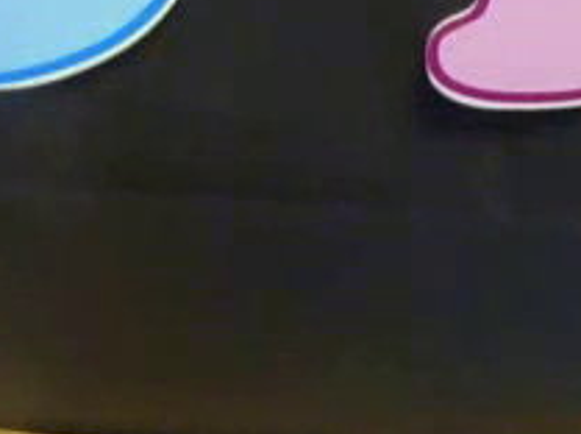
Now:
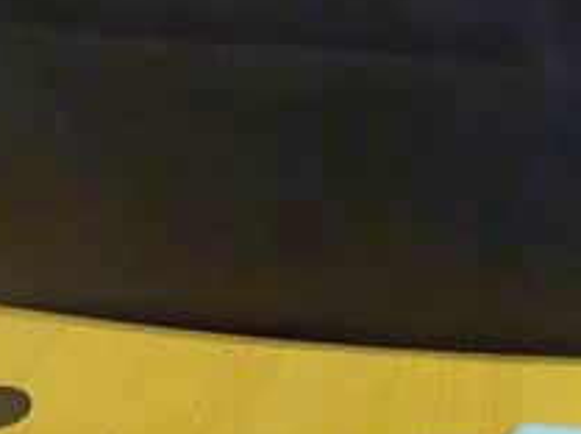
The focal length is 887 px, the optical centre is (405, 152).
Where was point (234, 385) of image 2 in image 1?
out of view
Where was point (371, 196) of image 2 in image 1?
[326, 326]
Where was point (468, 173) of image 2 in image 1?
[418, 304]
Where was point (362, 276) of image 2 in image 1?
[320, 398]
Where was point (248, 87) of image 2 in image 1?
[206, 229]
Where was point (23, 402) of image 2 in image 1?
out of view
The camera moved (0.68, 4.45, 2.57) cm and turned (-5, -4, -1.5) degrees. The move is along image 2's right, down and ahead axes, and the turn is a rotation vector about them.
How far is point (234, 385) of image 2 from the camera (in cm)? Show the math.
In image 1: out of view, so can't triangulate
Estimated depth ≈ 54.8 cm
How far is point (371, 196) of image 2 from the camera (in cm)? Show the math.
In image 1: (326, 326)
Lens distortion: too large to triangulate
Estimated depth ≈ 51.7 cm
